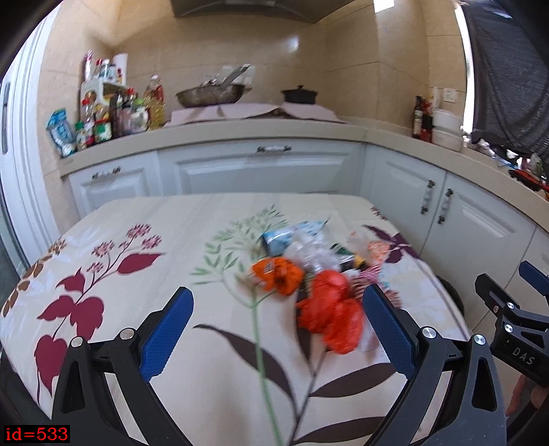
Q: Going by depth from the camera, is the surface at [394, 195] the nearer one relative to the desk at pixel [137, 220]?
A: No.
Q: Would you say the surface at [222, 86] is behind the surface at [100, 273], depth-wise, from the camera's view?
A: Yes.
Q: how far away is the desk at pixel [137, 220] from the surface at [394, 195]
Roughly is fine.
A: 823mm.
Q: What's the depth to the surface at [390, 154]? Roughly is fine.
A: 677mm.
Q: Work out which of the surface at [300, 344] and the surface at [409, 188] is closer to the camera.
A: The surface at [300, 344].
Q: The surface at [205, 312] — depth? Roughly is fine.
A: 206mm.
